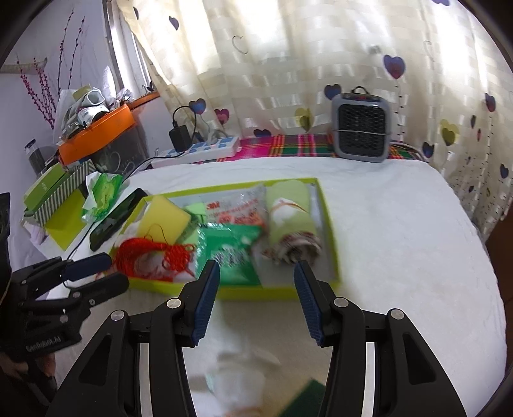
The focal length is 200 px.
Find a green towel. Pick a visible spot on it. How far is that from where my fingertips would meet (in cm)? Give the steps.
Where the fingertips would meet: at (256, 269), depth ≈ 12.9 cm
Green towel: at (294, 241), depth ≈ 16.3 cm
Forward = object depth - fingertip depth = 16.3 - 12.9 = 3.4 cm
Right of the fingertips ≈ 3.2 cm
Down from the fingertips ≈ -1.5 cm
Total distance = sqrt(forward^2 + right^2 + down^2) = sqrt(3.4^2 + 3.2^2 + (-1.5)^2) = 4.9 cm
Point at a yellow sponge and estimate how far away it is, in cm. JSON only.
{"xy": [163, 223], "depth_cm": 21.6}
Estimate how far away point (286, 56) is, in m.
0.35
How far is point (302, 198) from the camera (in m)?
0.21
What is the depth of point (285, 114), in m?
0.45
